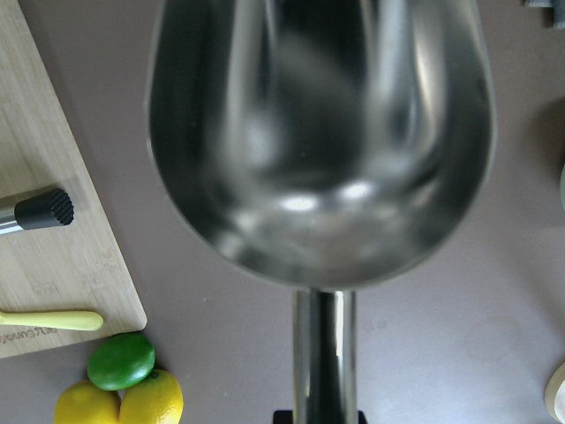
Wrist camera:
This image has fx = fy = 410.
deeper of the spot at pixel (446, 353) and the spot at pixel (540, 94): the spot at pixel (446, 353)
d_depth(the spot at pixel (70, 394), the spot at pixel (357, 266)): 28cm
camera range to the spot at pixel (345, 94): 15cm
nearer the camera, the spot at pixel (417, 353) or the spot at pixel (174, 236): the spot at pixel (174, 236)
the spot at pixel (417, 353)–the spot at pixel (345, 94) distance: 42cm
